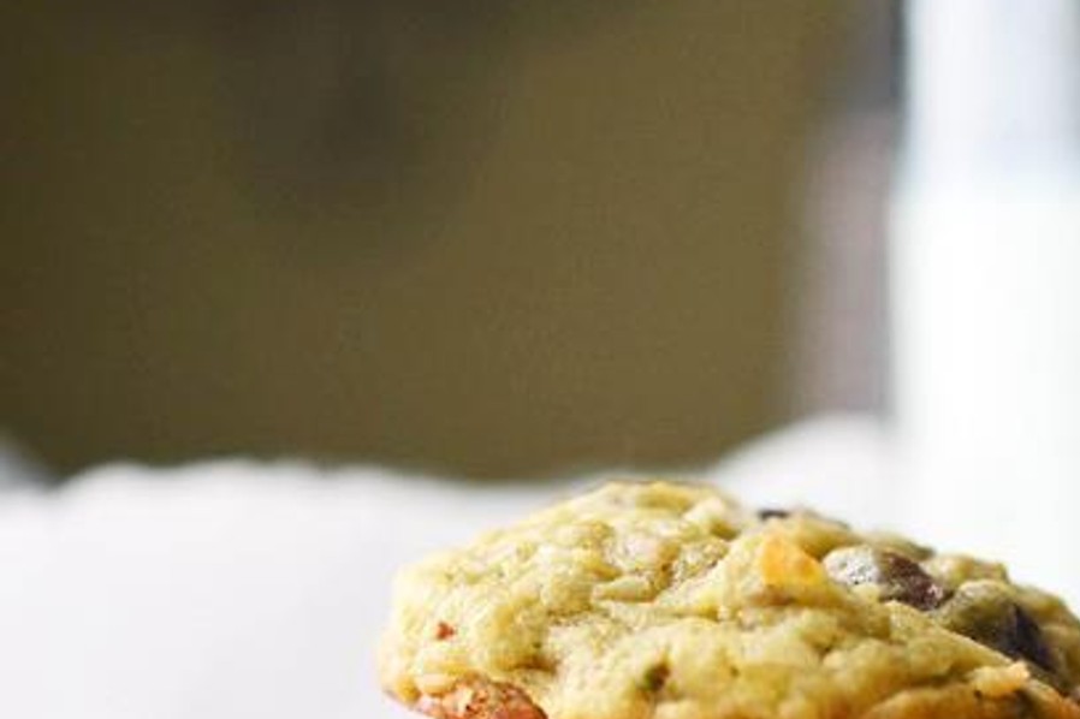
Please, the length of the chocolate chip at (886, 575), in cm? -> 1.0 centimetres
How far away does the chocolate chip at (886, 575) sit from the point where this was shot, in cm? -> 39.4 centimetres
How far does the top cookie at (742, 641) lie from the point of view of this shot, in cm? -> 37.3 centimetres
